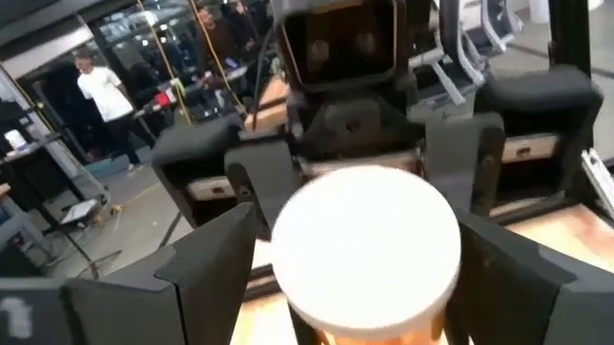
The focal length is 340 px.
depth of the white cap @ (367, 250)
A rough figure will do. Tell me briefly.
Answer: I'd estimate 8 centimetres.
